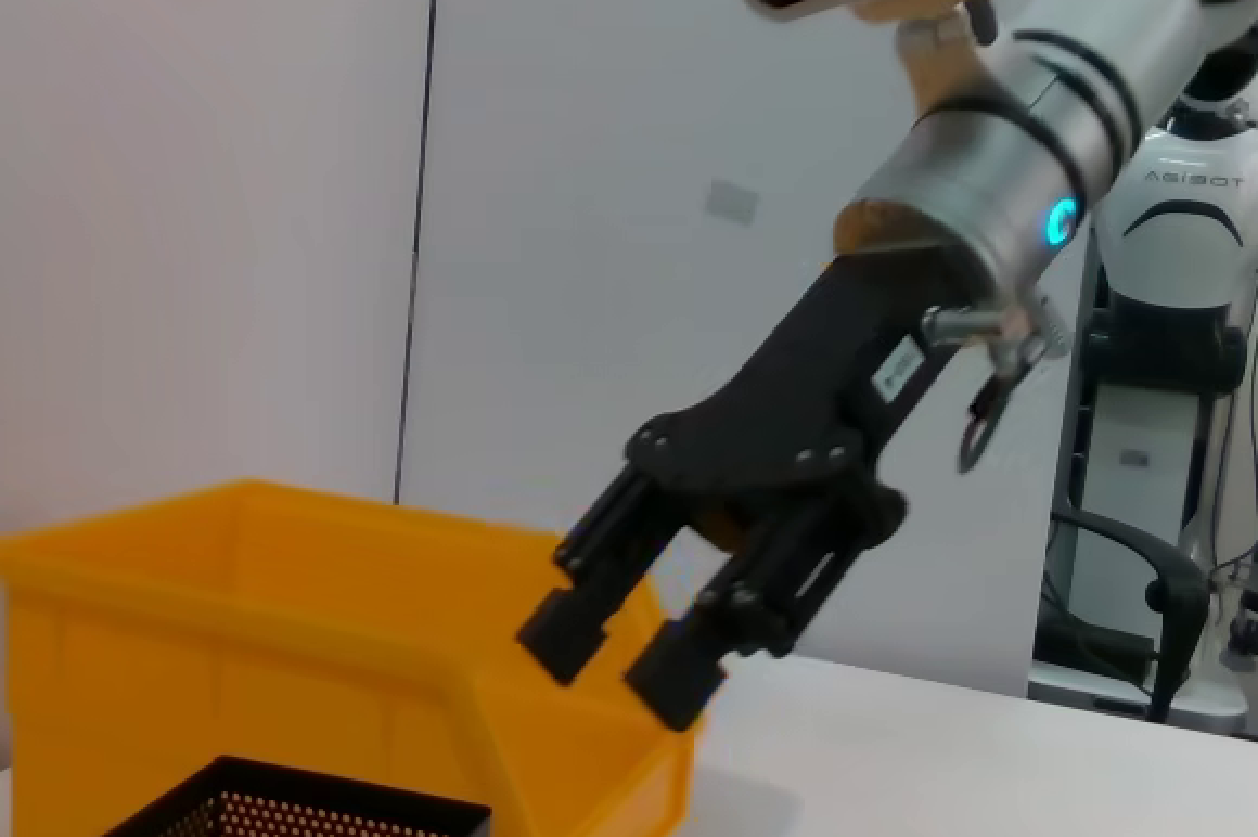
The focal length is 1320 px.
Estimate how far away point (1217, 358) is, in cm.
226.1
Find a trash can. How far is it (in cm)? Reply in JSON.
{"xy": [285, 586], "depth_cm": 54.7}
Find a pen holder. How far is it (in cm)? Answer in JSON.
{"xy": [263, 833], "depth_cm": 32.2}
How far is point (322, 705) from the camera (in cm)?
40.1
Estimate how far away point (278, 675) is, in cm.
40.5
